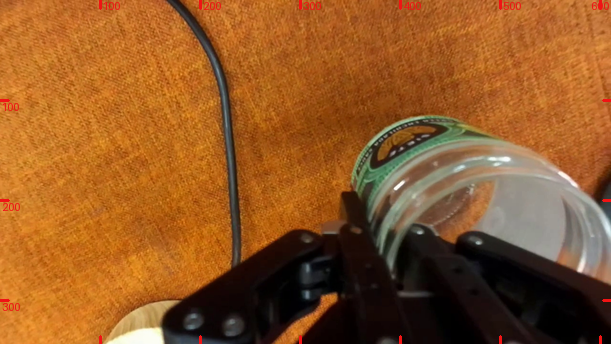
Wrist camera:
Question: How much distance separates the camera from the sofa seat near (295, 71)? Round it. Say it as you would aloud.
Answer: eight inches

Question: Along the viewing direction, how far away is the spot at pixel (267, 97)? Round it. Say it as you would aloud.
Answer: nine inches

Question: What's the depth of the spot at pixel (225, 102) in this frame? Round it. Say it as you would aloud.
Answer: eight inches

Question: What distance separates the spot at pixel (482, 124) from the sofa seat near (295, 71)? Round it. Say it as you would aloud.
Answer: five inches

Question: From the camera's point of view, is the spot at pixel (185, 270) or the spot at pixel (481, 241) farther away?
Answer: the spot at pixel (185, 270)

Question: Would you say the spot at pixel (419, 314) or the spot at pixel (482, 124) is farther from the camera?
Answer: the spot at pixel (482, 124)

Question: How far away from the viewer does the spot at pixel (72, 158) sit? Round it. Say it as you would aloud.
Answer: nine inches

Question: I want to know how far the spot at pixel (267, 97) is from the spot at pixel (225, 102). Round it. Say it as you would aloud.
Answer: one inch

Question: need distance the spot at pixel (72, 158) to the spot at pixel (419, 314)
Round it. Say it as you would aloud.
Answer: nine inches

